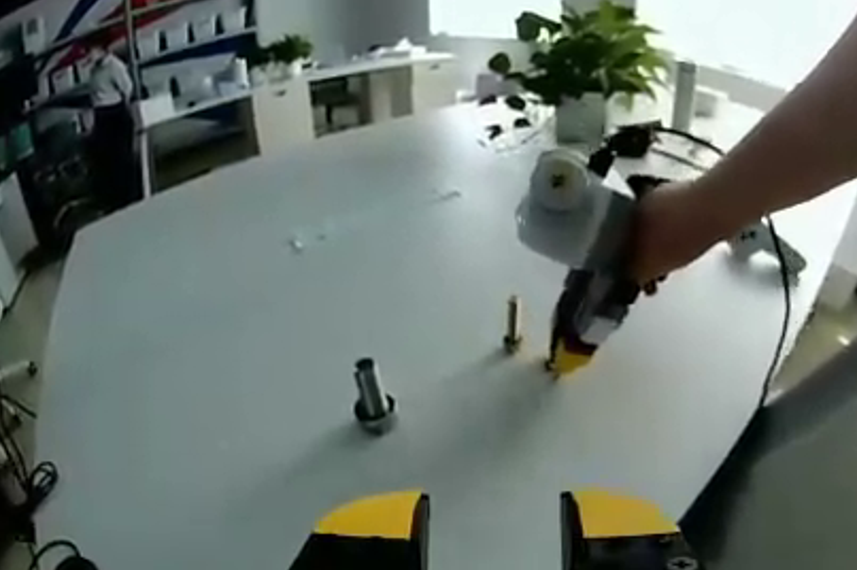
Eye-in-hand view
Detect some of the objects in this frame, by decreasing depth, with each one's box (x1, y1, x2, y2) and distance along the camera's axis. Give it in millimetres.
- green potted plant: [266, 34, 313, 77], 2734 mm
- green potted plant: [489, 0, 670, 142], 862 mm
- white game controller: [729, 221, 808, 279], 551 mm
- silver metal bolt: [355, 357, 389, 419], 330 mm

